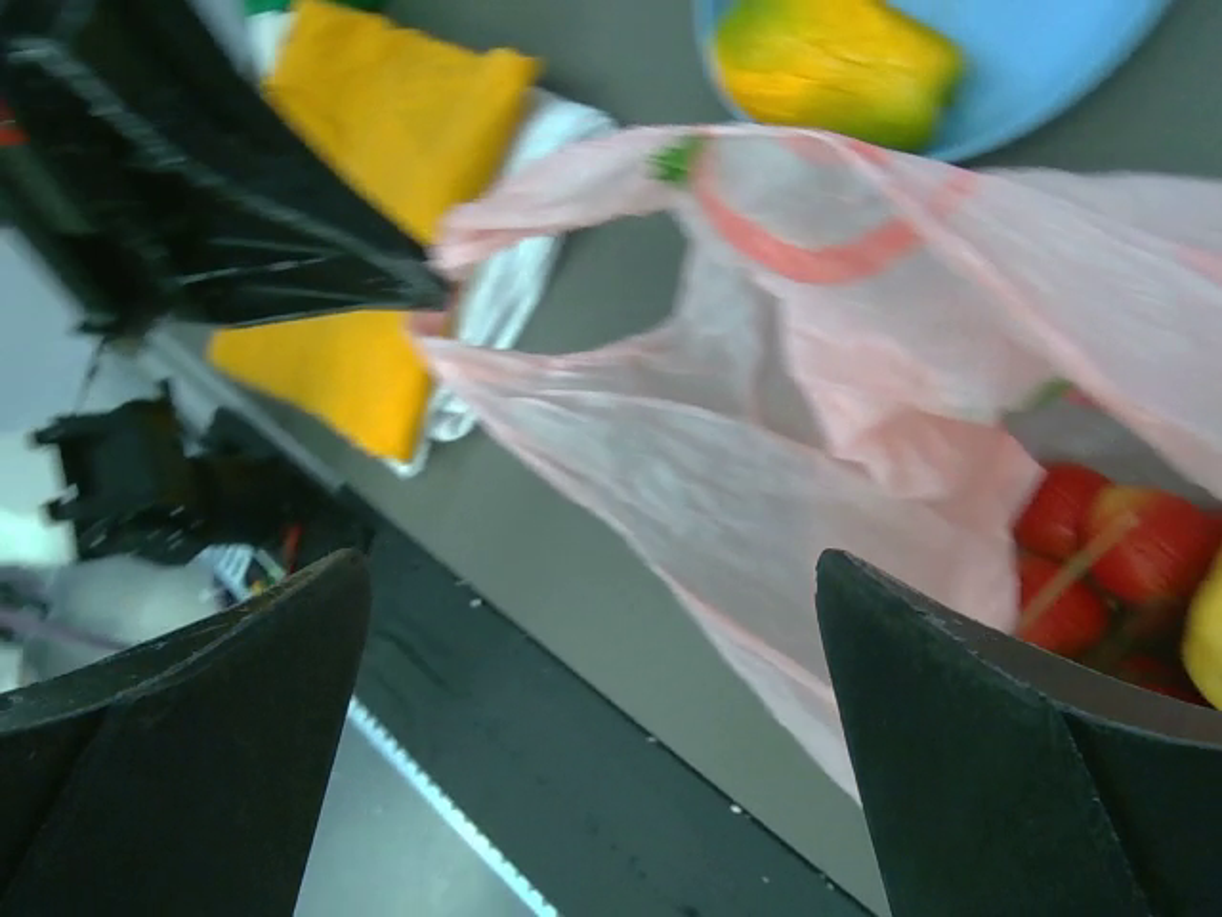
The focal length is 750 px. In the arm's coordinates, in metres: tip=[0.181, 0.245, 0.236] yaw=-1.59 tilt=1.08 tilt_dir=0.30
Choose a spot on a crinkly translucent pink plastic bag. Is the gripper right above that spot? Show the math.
Crinkly translucent pink plastic bag: pixel (881, 459)
Spot straight below the gripper: (763, 563)
Gap right in the picture ≈ 0.036 m
Gap up in the picture ≈ 0.033 m
Picture right, in the arm's axes = (cos(yaw), sin(yaw)) = (cos(-1.59), sin(-1.59)) = (-0.019, -1.000)
Picture up, in the arm's axes = (-sin(yaw), cos(yaw)) = (1.000, -0.019)
Move = gap right · picture right + gap up · picture up = 0.036 · (-0.019, -1.000) + 0.033 · (1.000, -0.019) = (0.032, -0.037) m
Goal = tip + move = (0.181, 0.245) + (0.032, -0.037) = (0.213, 0.208) m
Distance to move = √(0.032² + (-0.037)²) = 0.049 m
Lined up (within 0.02 m)? 0.049 ≥ 0.02, so no
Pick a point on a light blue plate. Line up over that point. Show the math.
Light blue plate: pixel (1037, 52)
Spot straight below the gripper: (763, 563)
Gap right in the picture ≈ 0.090 m
Gap up in the picture ≈ 0.212 m
Picture right, in the arm's axes = (cos(yaw), sin(yaw)) = (cos(-1.59), sin(-1.59)) = (-0.019, -1.000)
Picture up, in the arm's axes = (-sin(yaw), cos(yaw)) = (1.000, -0.019)
Move = gap right · picture right + gap up · picture up = 0.090 · (-0.019, -1.000) + 0.212 · (1.000, -0.019) = (0.210, -0.094) m
Goal = tip + move = (0.181, 0.245) + (0.210, -0.094) = (0.391, 0.151) m
Distance to move = √(0.210² + (-0.094)²) = 0.230 m
Already lined up (within 0.02 m)? 0.230 ≥ 0.02, so no
